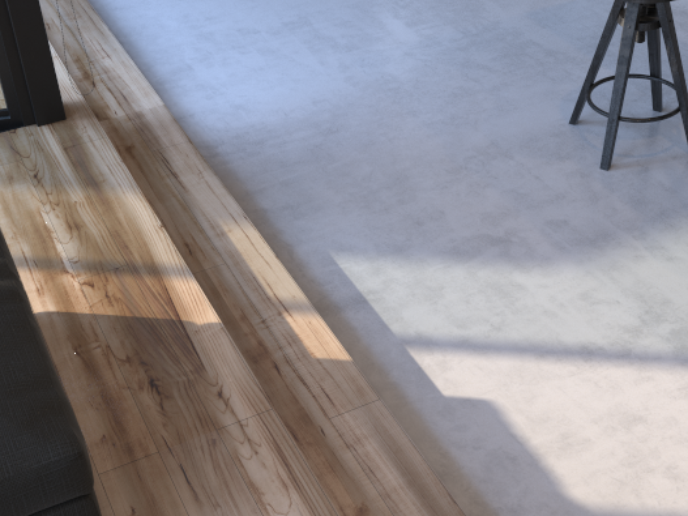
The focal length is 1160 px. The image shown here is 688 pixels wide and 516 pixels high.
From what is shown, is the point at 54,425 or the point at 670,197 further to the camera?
the point at 670,197

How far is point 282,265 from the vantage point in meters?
3.43

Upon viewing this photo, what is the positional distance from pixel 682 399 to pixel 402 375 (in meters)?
0.74

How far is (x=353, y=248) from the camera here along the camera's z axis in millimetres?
3646

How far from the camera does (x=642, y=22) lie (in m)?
3.73

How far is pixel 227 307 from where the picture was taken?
3.29 m

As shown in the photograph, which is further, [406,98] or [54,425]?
[406,98]

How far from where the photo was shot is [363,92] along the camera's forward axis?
4488mm

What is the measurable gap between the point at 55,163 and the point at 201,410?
4.39 ft

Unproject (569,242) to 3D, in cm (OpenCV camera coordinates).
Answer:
(71, -5, 359)

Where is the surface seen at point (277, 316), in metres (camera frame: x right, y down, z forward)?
(-0.18, 0.16, 3.24)

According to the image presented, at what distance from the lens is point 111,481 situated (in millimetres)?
2651

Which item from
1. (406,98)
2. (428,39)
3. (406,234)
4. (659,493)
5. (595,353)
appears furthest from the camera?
(428,39)

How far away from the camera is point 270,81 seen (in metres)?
4.61

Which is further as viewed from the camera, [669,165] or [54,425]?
[669,165]

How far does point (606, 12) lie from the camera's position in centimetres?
493

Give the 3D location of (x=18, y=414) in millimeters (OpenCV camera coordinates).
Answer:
(-630, 303, 2313)

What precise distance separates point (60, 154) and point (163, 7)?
165cm

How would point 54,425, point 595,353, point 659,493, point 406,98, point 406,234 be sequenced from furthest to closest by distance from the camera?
point 406,98 → point 406,234 → point 595,353 → point 659,493 → point 54,425

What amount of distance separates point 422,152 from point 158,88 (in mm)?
1189

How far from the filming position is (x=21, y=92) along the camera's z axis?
3952 millimetres

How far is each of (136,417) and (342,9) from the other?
280 centimetres

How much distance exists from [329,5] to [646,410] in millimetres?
2815
